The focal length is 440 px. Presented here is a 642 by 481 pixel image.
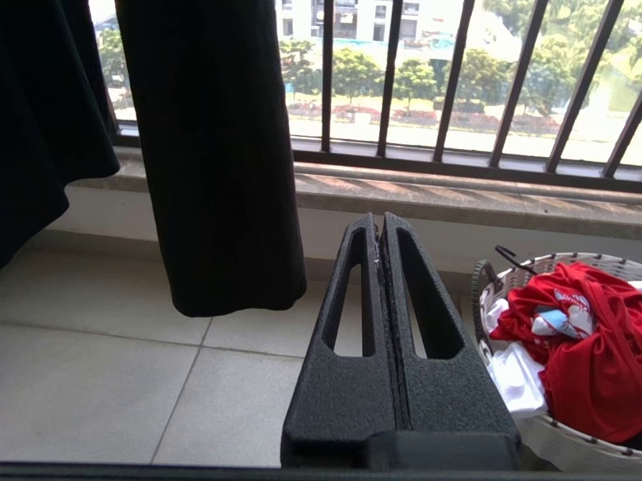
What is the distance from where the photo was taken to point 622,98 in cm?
88.0

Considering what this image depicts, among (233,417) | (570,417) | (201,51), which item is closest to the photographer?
(201,51)

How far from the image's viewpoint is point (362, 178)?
3.265 ft

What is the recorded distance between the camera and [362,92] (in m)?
0.939

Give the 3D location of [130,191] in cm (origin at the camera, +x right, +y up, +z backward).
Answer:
(-43.4, 11.2, -101.5)

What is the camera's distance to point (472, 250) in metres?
0.998

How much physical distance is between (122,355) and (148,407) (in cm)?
14.7

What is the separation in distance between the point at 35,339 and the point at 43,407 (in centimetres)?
17.7

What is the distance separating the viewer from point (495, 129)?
37.40 inches

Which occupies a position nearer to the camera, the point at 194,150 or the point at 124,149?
the point at 194,150

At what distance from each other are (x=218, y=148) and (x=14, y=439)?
802mm

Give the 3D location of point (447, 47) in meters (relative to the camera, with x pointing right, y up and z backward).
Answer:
(0.248, 0.378, -0.853)

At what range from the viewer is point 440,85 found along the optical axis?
0.903m

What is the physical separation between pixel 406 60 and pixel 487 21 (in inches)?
6.43

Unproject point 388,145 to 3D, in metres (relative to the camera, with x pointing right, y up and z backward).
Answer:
(0.154, 0.217, -1.004)

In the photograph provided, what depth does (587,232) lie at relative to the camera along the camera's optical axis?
0.923 m

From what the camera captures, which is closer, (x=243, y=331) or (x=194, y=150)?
(x=194, y=150)

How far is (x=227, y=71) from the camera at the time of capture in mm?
299

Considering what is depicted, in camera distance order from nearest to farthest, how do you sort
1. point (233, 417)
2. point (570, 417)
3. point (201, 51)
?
point (201, 51), point (570, 417), point (233, 417)

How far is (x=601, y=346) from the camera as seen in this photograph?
20.04 inches

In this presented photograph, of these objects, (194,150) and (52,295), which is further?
(52,295)

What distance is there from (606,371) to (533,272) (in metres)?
0.234

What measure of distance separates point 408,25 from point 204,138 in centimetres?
66.3
